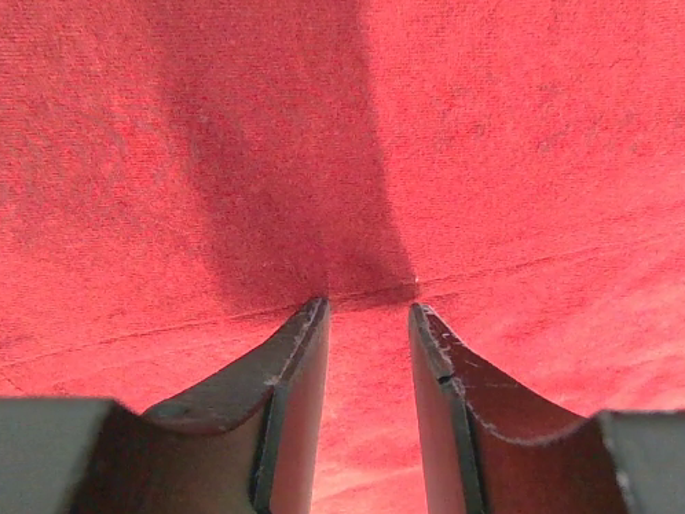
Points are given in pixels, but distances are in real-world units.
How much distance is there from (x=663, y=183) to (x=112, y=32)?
0.448 ft

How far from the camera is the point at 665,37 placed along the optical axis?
113 millimetres

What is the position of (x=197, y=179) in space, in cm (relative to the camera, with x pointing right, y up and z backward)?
(-3.3, 1.8, -12.5)

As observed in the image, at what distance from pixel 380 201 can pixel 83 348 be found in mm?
93

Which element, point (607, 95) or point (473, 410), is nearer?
point (473, 410)

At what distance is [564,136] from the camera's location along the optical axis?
126 mm

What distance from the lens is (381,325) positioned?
0.160 m

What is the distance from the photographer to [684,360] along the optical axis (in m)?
0.186

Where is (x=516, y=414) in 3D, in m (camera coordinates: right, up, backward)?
(0.024, -0.022, -0.073)

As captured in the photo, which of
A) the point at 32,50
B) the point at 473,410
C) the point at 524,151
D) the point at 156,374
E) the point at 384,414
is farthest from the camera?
the point at 384,414

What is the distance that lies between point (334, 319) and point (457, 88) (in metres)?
0.074

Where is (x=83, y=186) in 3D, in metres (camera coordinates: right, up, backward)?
(-0.058, 0.016, -0.124)

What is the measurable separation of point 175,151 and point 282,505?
0.252 ft

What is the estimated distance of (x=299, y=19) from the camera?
0.347 feet

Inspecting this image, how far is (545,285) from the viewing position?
0.156 metres

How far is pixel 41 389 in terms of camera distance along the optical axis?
0.535 feet

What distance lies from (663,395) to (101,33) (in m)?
0.216

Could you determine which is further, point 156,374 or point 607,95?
point 156,374

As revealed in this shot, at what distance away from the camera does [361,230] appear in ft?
0.453

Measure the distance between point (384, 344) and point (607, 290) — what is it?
0.232 ft

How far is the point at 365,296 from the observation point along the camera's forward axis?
0.152 m

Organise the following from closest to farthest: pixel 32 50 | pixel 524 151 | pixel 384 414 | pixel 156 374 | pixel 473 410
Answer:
pixel 473 410 → pixel 32 50 → pixel 524 151 → pixel 156 374 → pixel 384 414
